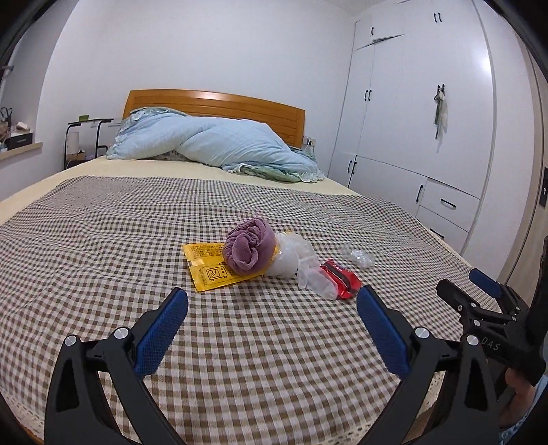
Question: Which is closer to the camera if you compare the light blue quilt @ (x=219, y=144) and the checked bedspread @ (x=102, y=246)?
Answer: the checked bedspread

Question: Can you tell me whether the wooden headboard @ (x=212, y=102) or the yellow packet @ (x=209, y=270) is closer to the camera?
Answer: the yellow packet

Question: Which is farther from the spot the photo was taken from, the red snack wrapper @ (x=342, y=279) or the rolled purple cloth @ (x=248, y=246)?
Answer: the red snack wrapper

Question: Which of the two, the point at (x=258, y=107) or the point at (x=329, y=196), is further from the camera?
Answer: the point at (x=258, y=107)

